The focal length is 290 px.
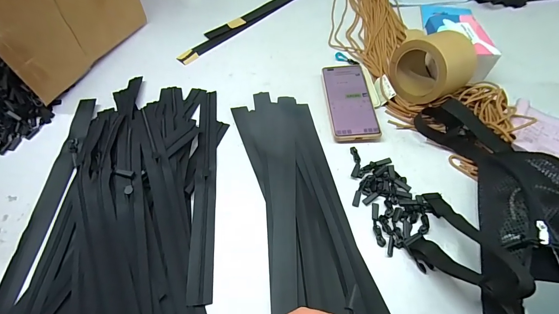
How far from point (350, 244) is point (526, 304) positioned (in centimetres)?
18.1

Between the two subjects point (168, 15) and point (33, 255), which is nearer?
point (33, 255)

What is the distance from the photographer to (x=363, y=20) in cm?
65.0

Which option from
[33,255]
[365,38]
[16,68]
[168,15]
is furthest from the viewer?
[168,15]

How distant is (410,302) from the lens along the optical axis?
35.6cm

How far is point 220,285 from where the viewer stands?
36.4 cm

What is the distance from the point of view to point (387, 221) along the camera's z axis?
0.402 meters

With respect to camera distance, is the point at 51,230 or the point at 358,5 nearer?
the point at 51,230

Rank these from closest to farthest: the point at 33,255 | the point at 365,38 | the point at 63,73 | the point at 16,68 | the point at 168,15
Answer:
the point at 33,255 → the point at 16,68 → the point at 63,73 → the point at 365,38 → the point at 168,15

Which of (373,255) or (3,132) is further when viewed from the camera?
(3,132)

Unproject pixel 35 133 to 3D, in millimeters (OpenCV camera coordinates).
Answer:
(-418, -40, 486)

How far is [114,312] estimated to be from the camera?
329 mm

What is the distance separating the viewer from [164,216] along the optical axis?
380mm

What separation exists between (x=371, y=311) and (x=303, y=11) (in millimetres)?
622

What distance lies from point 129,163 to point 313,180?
259 millimetres

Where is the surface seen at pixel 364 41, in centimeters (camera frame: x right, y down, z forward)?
(18.0, -24.6, 61.3)

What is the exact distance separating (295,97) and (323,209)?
22.4 cm

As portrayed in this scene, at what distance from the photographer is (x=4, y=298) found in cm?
35.3

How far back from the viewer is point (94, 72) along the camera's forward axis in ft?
1.834

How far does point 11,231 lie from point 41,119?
201 mm

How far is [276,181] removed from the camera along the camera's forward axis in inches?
16.74

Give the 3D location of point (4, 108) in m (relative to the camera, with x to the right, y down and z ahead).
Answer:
(-0.467, -0.083, 0.477)

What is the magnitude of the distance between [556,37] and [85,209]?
924 millimetres
